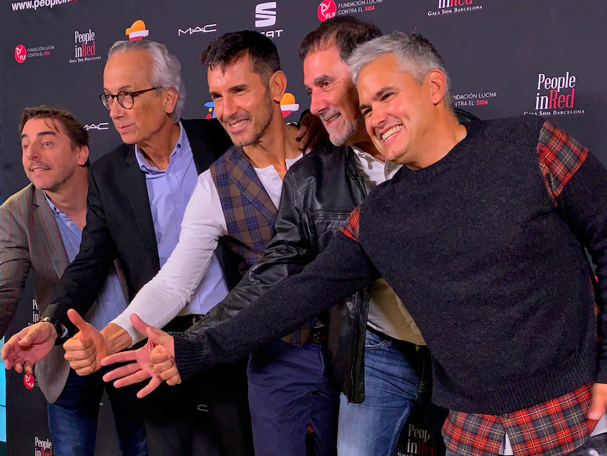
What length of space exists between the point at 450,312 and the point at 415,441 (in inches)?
50.8

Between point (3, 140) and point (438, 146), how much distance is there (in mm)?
2727

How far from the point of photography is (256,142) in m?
1.95

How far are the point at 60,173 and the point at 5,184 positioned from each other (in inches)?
35.0

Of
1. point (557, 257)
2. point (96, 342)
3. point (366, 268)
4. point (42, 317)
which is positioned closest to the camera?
point (557, 257)

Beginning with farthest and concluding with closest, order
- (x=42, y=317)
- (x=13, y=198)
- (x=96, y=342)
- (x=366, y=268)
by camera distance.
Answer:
(x=13, y=198) > (x=42, y=317) > (x=96, y=342) > (x=366, y=268)

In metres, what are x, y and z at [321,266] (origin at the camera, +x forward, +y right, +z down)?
(1.49, 0.05, 0.10)

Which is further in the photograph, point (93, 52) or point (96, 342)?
point (93, 52)

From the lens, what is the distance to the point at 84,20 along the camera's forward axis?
2993 mm

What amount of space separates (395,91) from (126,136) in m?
1.29

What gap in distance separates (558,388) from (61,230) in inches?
83.3

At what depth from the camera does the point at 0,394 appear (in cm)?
569

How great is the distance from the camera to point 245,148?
6.52ft

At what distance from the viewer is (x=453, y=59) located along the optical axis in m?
2.20

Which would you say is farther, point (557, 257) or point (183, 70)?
point (183, 70)

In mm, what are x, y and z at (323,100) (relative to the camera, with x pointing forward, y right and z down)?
(1736, 59, -380)

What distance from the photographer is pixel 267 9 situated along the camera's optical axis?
2534 mm

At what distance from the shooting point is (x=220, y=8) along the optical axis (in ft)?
8.66

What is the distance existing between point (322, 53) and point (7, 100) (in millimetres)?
2251

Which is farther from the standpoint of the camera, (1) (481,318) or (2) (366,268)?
(2) (366,268)

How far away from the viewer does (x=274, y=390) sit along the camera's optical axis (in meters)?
1.79

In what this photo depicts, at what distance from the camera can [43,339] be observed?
2.10 m

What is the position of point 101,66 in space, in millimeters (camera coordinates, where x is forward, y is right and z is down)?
(2939, -1022, -816)
